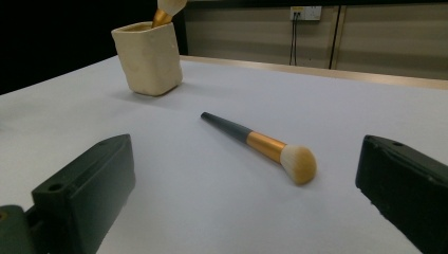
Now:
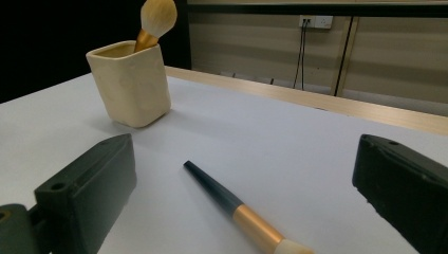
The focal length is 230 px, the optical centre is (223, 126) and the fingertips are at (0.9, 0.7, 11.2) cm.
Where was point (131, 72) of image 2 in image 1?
[152, 43]
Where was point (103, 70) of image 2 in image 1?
[126, 43]
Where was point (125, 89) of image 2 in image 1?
[146, 59]
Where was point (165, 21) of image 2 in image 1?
[178, 1]
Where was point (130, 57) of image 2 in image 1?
[150, 31]
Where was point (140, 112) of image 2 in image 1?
[158, 81]
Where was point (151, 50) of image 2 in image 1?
[167, 26]
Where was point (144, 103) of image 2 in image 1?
[162, 72]
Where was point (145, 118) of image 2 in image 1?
[163, 86]
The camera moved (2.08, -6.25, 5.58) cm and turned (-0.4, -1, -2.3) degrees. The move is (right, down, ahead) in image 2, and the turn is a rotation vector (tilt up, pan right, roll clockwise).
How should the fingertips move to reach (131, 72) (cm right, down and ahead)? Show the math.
Match in image 1: (152, 43)
Lens distortion: small
With the camera's turn undone = (152, 43) rotated by (0.4, 1, 2.3) degrees = (160, 39)
Parallax in y = 39 - 72 = -33 px
Pixels from centre = 39 - 126 = -87 px
Depth = (focal length * move down - pixels from centre * move ahead) / parallax = (230 * (-6.25) - (-87) * 5.58) / (-33) = (-1437.5 - (-485.46)) / (-33) = -952.04 / (-33) = 28.8 cm
Right of the camera = (x - centre x) * depth / focal length = (131 - 223) * 28.8 / 230 = -11.5 cm
Down from the camera = (y - centre y) * depth / focal length = (72 - 126) * 28.8 / 230 = -6.8 cm
Offset = (right, down, depth) - fingertips = (-11.5, -6.8, 28.8) - (0.9, 0.7, 11.2) = (-12.4, -7.5, 17.6) cm
Between the fingers? no
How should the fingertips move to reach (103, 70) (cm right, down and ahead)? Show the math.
Match in image 1: (126, 43)
Lens distortion: small
With the camera's turn undone = (126, 43) rotated by (0.4, 1, 2.3) degrees = (134, 38)
Parallax in y = 38 - 70 = -32 px
Pixels from centre = 38 - 126 = -88 px
Depth = (focal length * move down - pixels from centre * move ahead) / parallax = (230 * (-6.25) - (-88) * 5.58) / (-32) = (-1437.5 - (-491.04)) / (-32) = -946.46 / (-32) = 29.6 cm
Right of the camera: about -15.6 cm
Down from the camera: about -7.3 cm
Offset = (right, down, depth) - fingertips = (-15.6, -7.3, 29.6) - (0.9, 0.7, 11.2) = (-16.5, -8.0, 18.4) cm
Between the fingers? no
